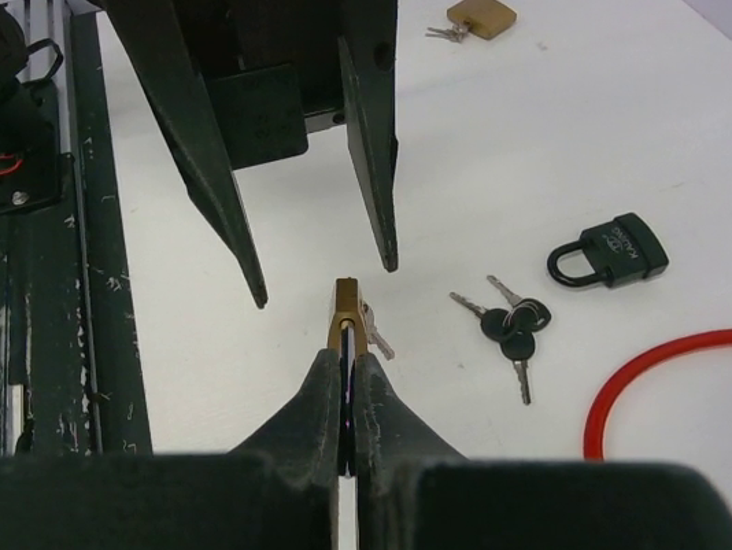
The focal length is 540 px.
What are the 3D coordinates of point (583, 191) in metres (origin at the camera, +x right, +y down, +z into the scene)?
(0.202, -0.078, 0.508)

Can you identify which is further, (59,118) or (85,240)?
(59,118)

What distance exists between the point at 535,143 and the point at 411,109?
5.22 inches

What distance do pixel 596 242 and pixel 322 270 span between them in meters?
0.229

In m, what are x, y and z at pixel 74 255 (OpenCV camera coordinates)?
(-0.264, -0.017, 0.478)

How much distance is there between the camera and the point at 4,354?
42.0cm

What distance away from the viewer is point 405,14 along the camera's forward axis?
0.677 meters

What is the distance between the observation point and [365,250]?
475 mm

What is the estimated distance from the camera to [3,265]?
469 millimetres

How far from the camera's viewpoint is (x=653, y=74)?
0.601 meters

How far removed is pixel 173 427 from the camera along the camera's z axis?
388mm

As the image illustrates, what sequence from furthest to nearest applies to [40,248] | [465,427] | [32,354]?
[40,248] > [32,354] > [465,427]

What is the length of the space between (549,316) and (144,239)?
360 millimetres

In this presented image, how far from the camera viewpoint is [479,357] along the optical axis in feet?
1.361

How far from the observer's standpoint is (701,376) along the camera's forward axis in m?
0.401

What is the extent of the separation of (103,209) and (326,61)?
38.5 centimetres

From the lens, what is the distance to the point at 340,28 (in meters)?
0.197

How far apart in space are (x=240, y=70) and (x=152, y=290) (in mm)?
296

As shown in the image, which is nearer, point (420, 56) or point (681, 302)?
point (681, 302)

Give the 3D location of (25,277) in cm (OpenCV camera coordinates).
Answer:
(-30.2, 0.2, 46.4)

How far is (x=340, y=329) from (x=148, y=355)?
1.010 ft

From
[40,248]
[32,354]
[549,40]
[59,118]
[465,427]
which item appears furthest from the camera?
[549,40]

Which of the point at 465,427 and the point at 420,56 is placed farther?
the point at 420,56
